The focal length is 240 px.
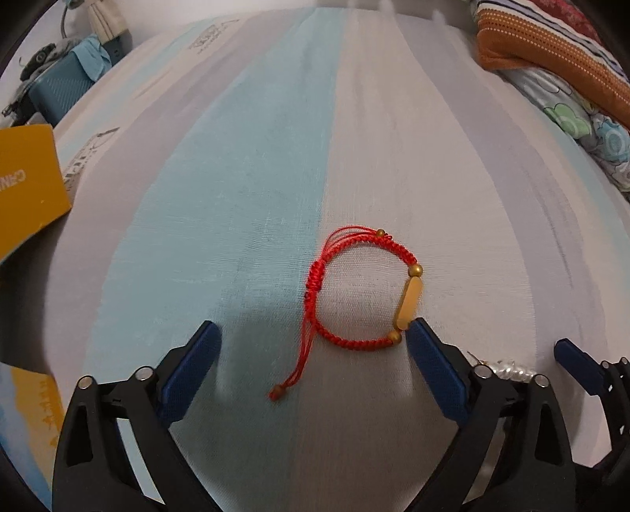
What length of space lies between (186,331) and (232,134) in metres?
0.171

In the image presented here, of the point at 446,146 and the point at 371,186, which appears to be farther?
the point at 446,146

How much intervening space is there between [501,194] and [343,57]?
32.0 cm

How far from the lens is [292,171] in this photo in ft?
0.537

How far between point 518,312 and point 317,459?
14.6cm

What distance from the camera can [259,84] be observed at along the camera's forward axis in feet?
0.801

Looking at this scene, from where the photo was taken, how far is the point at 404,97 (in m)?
0.226

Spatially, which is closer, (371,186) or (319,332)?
(319,332)

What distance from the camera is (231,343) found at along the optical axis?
4.38 inches

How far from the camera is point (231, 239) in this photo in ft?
0.455

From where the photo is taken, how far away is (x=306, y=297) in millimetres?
118

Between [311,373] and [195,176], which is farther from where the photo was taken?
[195,176]

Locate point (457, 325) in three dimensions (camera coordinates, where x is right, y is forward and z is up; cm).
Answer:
(7.8, 11.2, -3.6)

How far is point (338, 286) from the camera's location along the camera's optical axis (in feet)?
0.404

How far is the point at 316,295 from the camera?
121 millimetres

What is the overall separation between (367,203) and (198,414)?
6.18 inches

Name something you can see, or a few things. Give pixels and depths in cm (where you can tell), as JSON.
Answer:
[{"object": "red bracelet", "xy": [360, 290]}, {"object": "bed", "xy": [276, 130], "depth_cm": 19.0}]

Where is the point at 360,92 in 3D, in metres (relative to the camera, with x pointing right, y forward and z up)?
(0.055, 0.227, 0.190)
